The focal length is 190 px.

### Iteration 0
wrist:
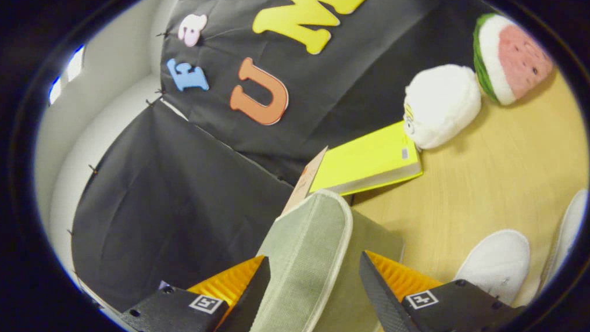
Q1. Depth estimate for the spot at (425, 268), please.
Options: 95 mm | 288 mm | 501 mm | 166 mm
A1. 166 mm

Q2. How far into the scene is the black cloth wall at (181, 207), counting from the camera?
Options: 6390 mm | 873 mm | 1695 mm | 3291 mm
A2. 873 mm

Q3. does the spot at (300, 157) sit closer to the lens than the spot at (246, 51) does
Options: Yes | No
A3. No


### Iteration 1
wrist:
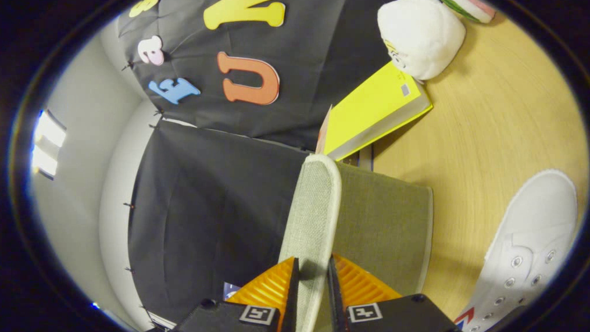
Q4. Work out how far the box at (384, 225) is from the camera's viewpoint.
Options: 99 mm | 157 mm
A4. 157 mm

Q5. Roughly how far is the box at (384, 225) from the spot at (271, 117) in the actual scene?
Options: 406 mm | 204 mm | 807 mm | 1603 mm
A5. 807 mm

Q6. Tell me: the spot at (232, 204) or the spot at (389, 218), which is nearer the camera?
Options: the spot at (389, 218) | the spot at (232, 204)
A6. the spot at (389, 218)

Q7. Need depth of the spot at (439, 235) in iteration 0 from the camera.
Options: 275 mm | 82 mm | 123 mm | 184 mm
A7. 184 mm

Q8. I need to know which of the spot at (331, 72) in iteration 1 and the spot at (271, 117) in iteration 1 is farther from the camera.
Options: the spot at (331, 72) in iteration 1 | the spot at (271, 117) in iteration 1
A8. the spot at (271, 117) in iteration 1

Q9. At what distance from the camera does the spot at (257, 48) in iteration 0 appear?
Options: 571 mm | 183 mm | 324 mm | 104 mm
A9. 571 mm

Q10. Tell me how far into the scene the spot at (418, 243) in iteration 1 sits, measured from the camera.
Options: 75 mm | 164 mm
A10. 164 mm

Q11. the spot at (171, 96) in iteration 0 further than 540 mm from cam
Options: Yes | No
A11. Yes

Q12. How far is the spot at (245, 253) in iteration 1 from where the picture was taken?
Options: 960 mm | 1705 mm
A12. 960 mm

